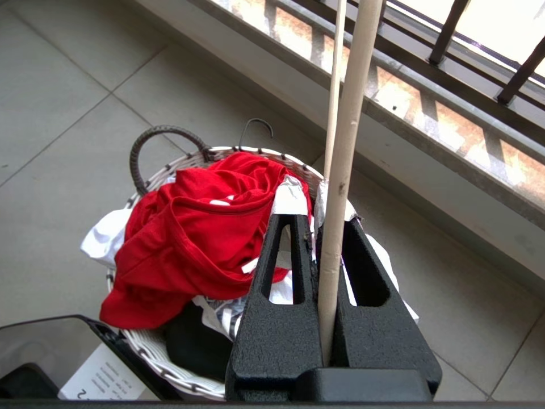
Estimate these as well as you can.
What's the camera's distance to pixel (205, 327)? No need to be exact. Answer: 50 centimeters
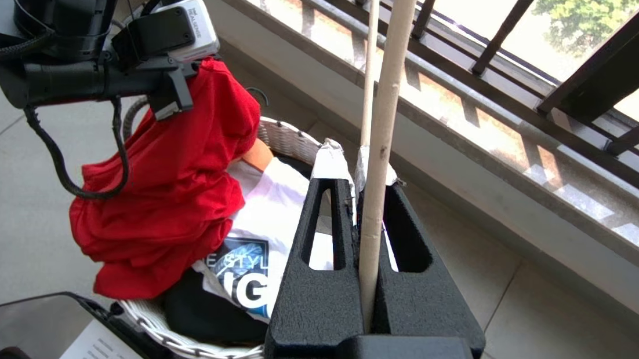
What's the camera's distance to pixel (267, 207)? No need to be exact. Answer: 54 centimeters
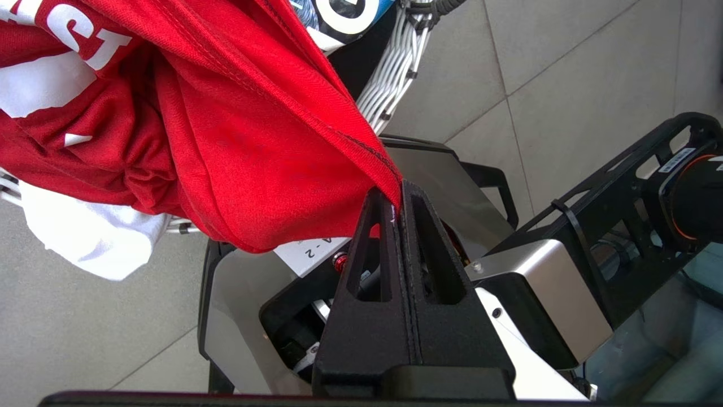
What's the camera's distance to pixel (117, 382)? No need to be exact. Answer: 71 centimeters
